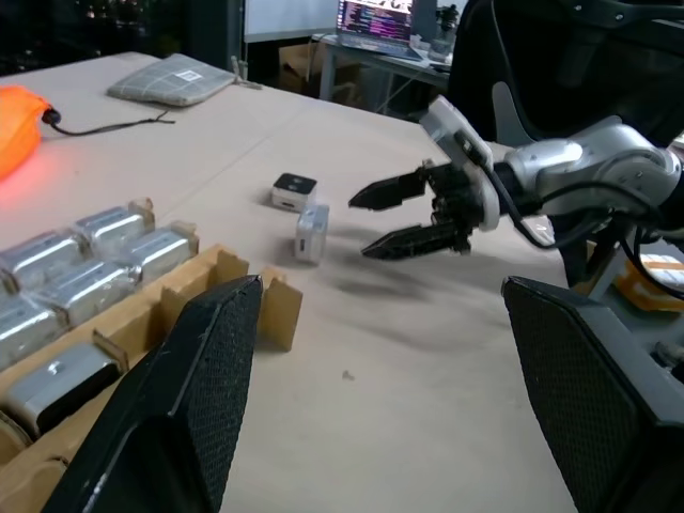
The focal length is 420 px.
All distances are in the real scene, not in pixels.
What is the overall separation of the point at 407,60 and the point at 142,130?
1193 mm

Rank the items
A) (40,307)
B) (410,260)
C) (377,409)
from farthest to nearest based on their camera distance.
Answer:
(410,260) → (377,409) → (40,307)

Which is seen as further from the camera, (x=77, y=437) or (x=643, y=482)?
(x=77, y=437)

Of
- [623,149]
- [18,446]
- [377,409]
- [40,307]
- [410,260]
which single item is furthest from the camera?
[410,260]

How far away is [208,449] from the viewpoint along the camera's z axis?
66mm

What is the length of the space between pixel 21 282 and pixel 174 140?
32.9cm

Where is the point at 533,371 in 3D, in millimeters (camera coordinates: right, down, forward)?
(39, 23, 86)

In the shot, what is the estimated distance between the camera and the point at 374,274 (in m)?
0.366

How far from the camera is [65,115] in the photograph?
525mm

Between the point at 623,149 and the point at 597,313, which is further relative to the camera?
the point at 623,149

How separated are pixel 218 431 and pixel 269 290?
0.653 feet

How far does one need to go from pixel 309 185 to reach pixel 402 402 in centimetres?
24.7

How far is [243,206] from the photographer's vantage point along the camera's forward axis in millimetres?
420

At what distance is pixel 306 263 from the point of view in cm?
36.3

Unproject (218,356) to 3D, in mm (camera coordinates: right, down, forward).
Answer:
(-21, 16, 72)

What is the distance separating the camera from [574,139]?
35.3 centimetres

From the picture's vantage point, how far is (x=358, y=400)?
25.9 centimetres

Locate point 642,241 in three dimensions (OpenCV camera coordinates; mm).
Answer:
(270, -17, 375)

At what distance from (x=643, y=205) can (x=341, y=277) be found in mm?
249

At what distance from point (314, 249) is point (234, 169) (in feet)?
0.622

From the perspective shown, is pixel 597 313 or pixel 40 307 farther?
pixel 40 307

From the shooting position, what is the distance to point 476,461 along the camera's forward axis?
238 millimetres

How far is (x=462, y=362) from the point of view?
29.9 cm
